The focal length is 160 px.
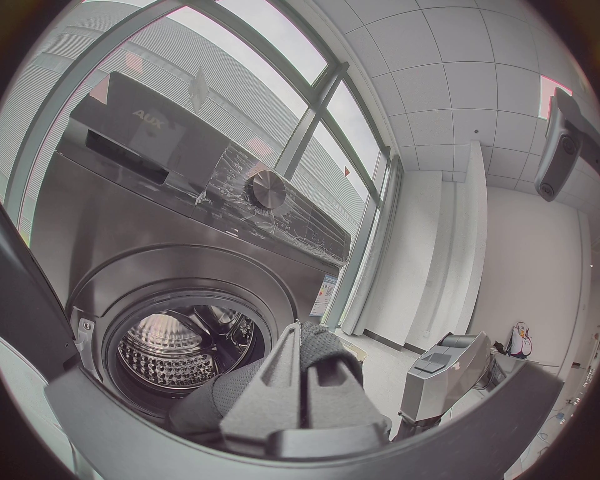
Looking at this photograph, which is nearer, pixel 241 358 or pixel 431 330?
pixel 241 358

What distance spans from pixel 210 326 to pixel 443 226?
300.1 cm

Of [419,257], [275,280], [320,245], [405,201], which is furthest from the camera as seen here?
[405,201]

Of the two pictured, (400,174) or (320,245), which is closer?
(320,245)

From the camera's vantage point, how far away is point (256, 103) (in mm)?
915

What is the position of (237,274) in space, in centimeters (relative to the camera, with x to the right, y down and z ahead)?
(-9.9, 5.5, 24.3)

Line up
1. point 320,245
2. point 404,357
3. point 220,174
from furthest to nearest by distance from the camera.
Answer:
point 404,357, point 320,245, point 220,174

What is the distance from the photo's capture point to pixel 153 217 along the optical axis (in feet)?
0.48

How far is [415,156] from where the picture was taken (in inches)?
82.75

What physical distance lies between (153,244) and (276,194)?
0.588ft

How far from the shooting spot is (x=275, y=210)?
0.829ft

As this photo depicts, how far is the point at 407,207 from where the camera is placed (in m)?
2.30

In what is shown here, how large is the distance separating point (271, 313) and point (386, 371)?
1654 millimetres

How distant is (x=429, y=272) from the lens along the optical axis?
1.96m

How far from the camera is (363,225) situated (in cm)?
211.2

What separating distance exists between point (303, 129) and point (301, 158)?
9.16 inches

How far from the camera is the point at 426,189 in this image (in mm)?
2188

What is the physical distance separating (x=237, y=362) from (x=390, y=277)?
7.621 ft

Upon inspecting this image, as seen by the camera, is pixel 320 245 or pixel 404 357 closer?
pixel 320 245

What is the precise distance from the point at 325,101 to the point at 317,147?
0.44m

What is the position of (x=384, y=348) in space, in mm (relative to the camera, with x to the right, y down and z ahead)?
(1104, 1422, 1714)

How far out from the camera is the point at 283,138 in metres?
1.14

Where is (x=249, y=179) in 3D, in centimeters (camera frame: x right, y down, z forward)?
(-7.3, -8.6, 21.8)
